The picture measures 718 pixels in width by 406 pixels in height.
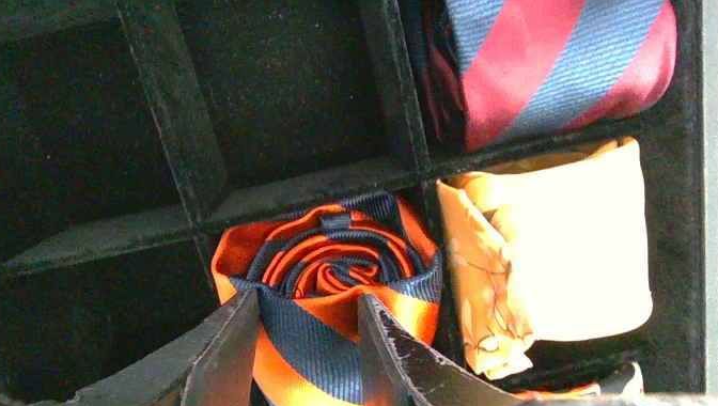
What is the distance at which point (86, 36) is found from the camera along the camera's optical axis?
18.2 centimetres

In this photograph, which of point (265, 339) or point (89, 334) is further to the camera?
point (89, 334)

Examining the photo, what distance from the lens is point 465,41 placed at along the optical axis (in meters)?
0.135

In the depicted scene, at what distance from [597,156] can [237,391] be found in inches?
4.77

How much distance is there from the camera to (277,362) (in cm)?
14.4

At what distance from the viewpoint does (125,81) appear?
0.188 m

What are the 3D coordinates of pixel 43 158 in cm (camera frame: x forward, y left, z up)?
(18.9, 13.6, 1.9)

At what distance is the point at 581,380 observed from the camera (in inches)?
6.80

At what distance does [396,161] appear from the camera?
7.00 inches

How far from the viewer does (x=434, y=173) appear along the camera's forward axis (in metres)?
0.156

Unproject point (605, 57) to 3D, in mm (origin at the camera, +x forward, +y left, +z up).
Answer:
(136, -69, 41)

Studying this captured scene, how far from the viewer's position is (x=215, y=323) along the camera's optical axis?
107 millimetres

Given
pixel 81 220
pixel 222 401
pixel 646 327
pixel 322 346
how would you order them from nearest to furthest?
1. pixel 222 401
2. pixel 322 346
3. pixel 646 327
4. pixel 81 220

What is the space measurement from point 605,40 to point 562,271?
0.068 metres

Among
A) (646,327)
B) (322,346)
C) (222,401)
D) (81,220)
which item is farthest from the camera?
(81,220)

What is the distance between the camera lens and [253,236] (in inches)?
6.35

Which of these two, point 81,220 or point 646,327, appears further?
point 81,220

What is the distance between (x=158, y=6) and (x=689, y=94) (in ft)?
0.567

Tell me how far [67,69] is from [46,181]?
48mm

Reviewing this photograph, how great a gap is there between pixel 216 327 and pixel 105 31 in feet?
0.475

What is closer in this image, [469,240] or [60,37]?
[469,240]

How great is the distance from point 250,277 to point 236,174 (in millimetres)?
62

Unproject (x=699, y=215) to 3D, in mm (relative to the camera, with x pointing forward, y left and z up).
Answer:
(148, -104, -4)
